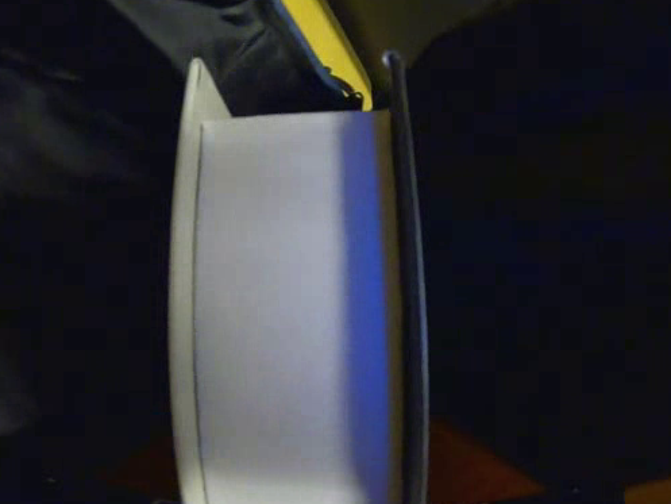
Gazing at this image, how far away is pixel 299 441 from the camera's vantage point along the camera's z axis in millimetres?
68

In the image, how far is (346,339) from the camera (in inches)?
2.80

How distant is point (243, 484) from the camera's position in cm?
6.5

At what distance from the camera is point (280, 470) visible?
67 mm

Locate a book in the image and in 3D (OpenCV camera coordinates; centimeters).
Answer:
[284, 343], at (-0.9, 1.8, 7.1)

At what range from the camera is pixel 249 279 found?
0.07m

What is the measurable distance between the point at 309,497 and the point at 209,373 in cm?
3.2

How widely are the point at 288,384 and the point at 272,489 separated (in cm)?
2.3

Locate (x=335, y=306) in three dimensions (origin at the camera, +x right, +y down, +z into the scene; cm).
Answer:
(0.0, 1.0, 7.2)

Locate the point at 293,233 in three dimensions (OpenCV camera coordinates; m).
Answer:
(-0.007, -0.004, 0.074)

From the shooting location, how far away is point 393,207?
0.07m

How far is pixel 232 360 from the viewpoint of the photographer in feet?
0.23

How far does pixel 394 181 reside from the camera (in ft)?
0.24
